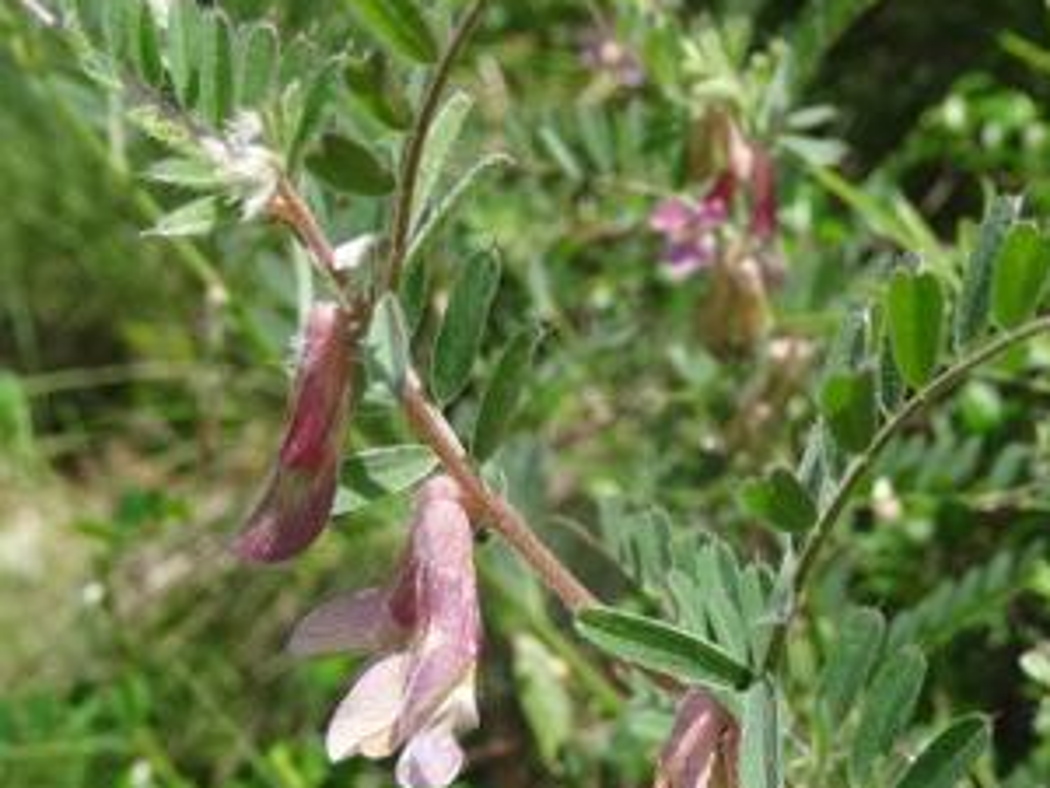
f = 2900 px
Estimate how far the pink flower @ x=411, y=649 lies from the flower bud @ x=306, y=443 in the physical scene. About 1.8cm.
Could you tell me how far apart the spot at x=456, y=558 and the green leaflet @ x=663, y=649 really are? About 1.7cm.
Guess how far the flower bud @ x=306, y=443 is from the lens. About 21.9cm.
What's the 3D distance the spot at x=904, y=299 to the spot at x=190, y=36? About 6.0cm.
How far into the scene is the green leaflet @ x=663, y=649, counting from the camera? About 22.3cm.
